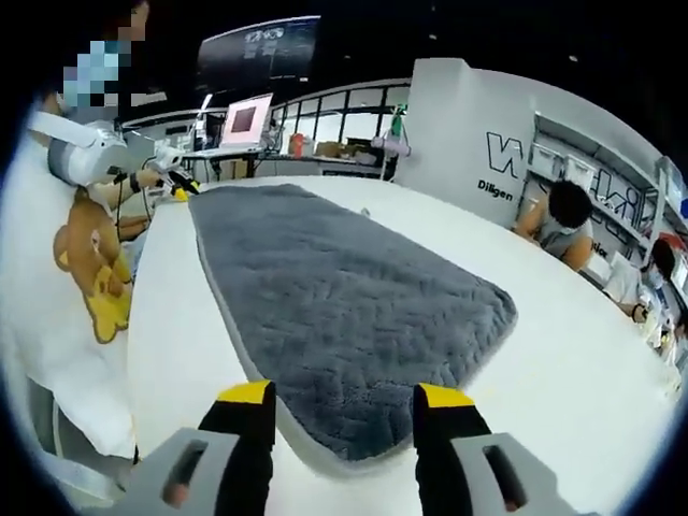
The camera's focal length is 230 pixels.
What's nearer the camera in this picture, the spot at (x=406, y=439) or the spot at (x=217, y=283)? spot at (x=406, y=439)
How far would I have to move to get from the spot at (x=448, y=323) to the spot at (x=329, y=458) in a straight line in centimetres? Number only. 15.9
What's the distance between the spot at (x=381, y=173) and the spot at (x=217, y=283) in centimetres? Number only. 292.7
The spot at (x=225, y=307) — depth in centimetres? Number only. 18.3
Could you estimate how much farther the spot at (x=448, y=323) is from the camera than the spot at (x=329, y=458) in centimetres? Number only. 10.4
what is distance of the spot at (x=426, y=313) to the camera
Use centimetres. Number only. 20.7
